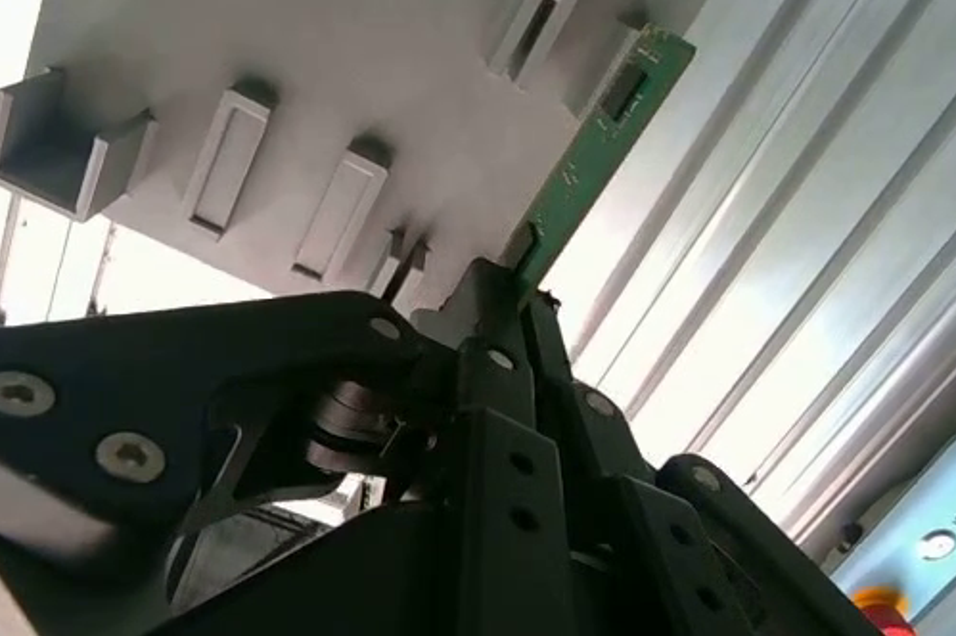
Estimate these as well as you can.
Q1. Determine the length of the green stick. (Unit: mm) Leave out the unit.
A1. 58

